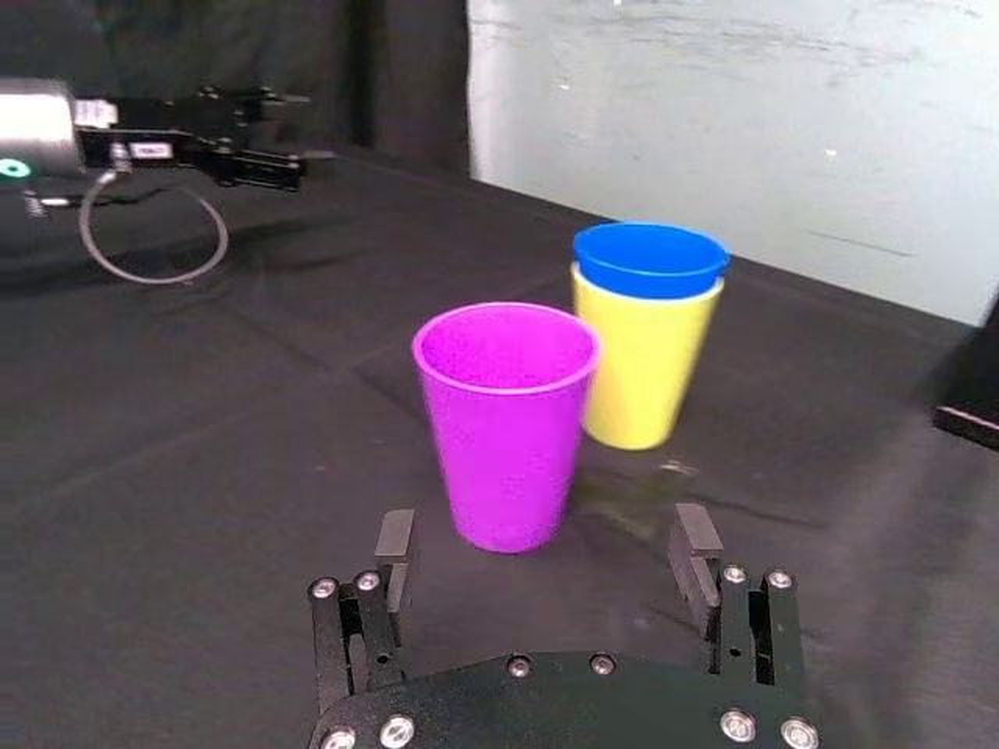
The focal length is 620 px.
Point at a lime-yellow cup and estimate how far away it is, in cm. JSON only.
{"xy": [650, 334], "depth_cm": 24.9}
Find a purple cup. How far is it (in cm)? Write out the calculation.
Position in the image: (508, 367)
Endpoints: (494, 302), (551, 536)
Size in pixels = sqrt((551 - 494)^2 + (536 - 302)^2) = 241 px
Real size ≈ 9.4 cm
Depth = focal length * real size / size in pixels = 620 * 9.4 / 241 = 24.2 cm
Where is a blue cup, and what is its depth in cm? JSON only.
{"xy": [626, 272], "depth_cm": 23.6}
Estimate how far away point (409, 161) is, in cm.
77.6
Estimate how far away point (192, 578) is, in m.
0.226
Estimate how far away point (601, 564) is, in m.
0.234
